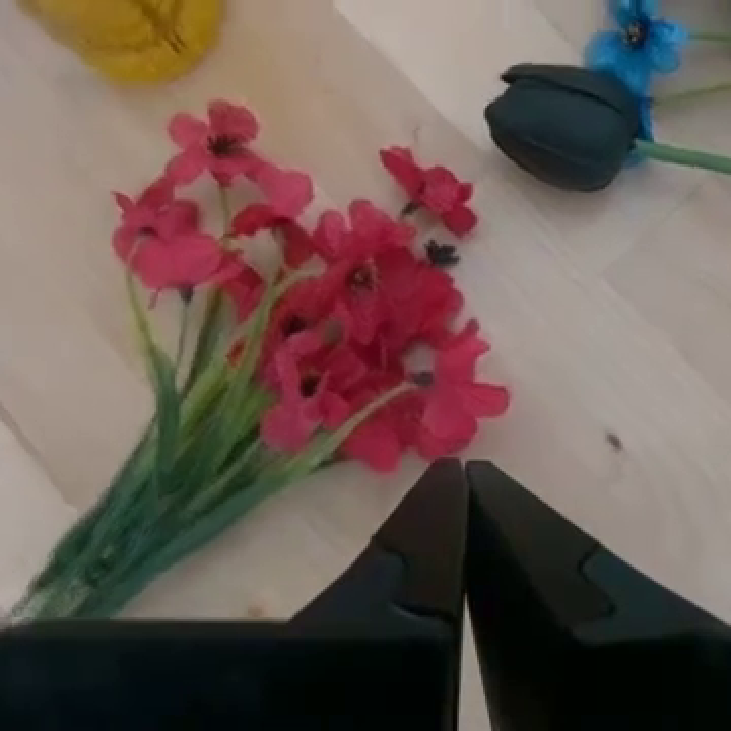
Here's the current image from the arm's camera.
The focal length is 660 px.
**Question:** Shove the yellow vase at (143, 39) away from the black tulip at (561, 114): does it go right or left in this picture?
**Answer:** left

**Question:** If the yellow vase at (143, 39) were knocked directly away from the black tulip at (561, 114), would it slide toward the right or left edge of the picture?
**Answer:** left

